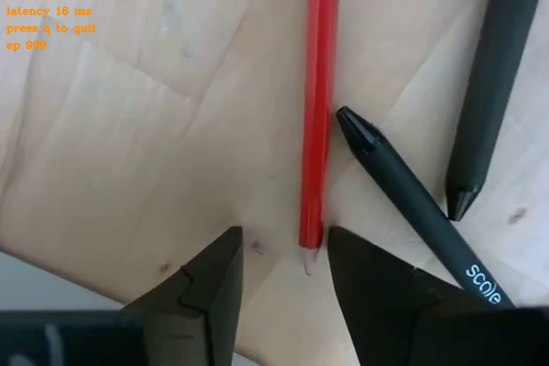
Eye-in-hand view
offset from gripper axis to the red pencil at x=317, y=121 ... right by 0.5 centimeters, up by 4.2 centimeters
